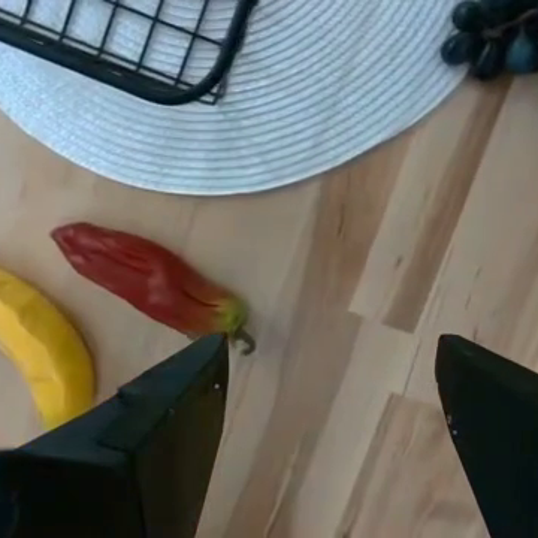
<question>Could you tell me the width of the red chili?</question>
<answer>Roughly 4 cm</answer>
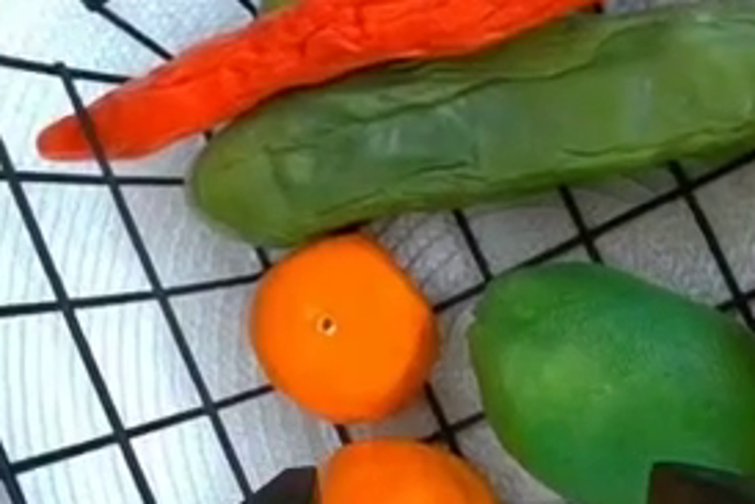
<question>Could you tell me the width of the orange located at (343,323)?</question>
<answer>Roughly 4 cm</answer>
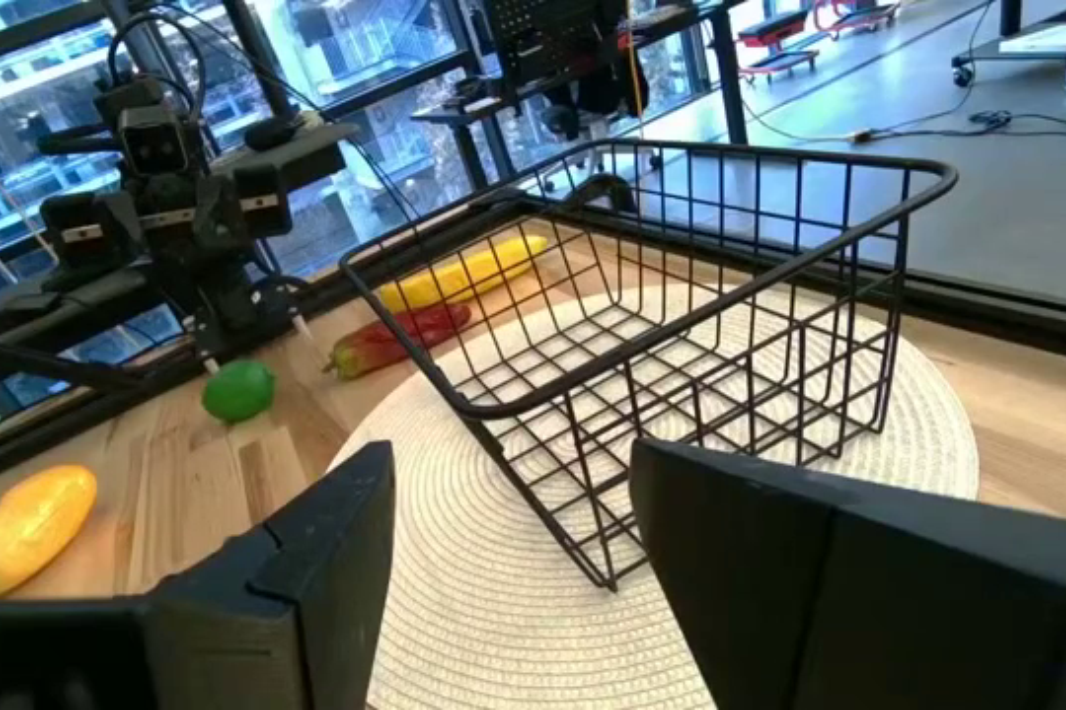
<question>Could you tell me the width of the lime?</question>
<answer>Roughly 6 cm</answer>
